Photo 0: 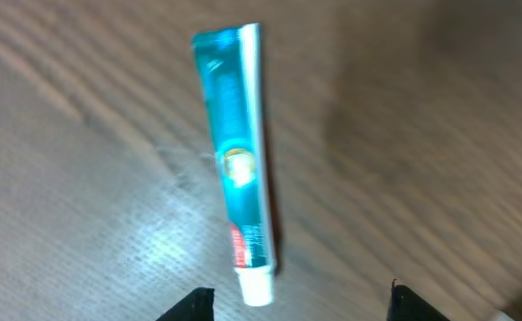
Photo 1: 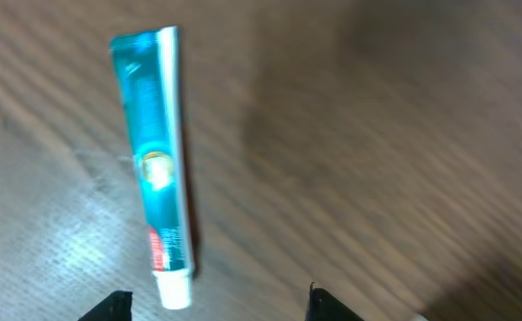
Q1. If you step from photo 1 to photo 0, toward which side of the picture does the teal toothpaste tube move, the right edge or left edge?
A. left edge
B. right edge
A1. B. right edge

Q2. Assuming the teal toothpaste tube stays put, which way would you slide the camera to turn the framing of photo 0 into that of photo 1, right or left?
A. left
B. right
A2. B. right

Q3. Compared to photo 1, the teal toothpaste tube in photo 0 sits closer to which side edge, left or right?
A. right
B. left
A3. A. right

